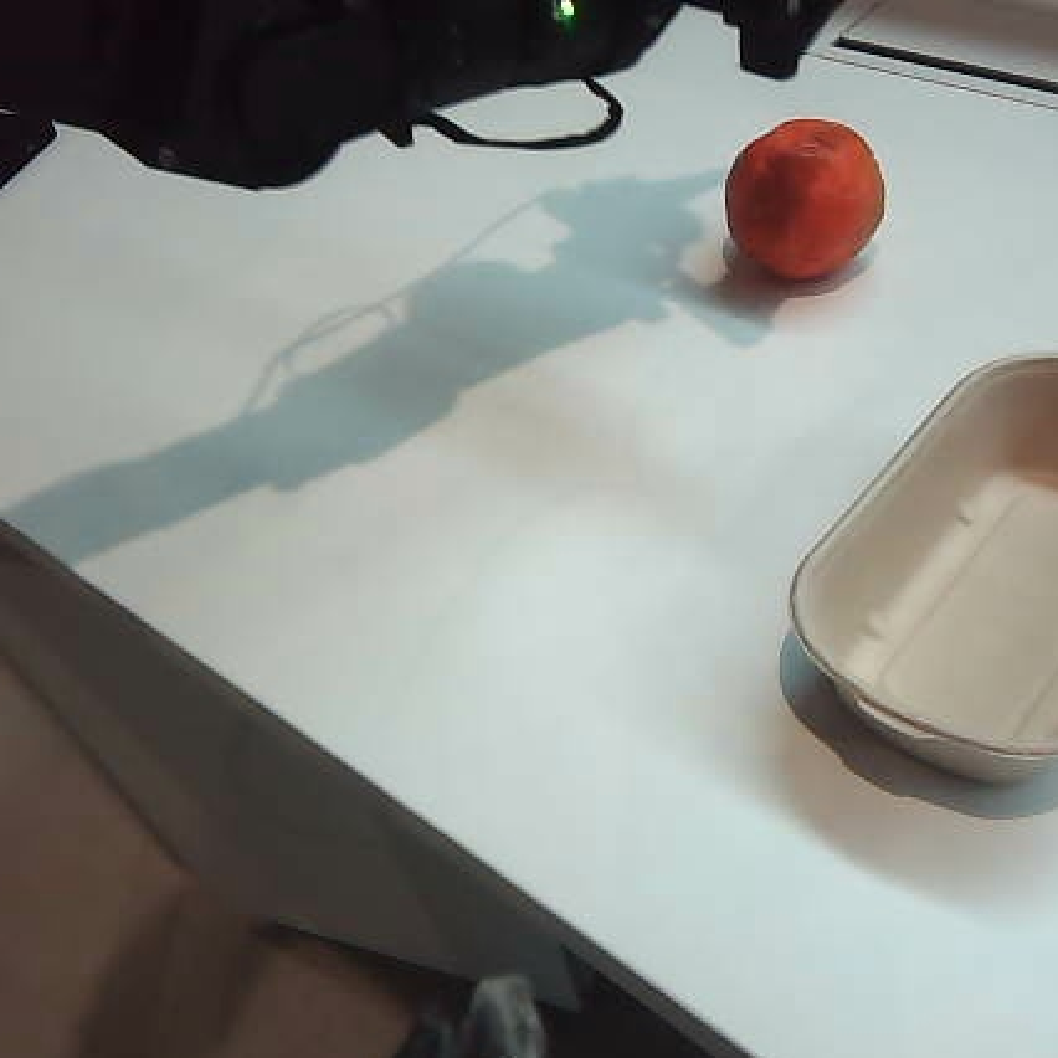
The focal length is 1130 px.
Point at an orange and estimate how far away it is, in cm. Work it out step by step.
Position in the image: (808, 192)
Opposite edges: (726, 199), (882, 199)
Size in the image = 882 − 726 = 156 px
Real size ≈ 7.4 cm
Depth = focal length × real size ÷ size in the image = 1130 × 7.4 ÷ 156 = 53.6 cm
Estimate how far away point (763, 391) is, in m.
0.523
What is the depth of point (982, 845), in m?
0.367
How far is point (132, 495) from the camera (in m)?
0.526
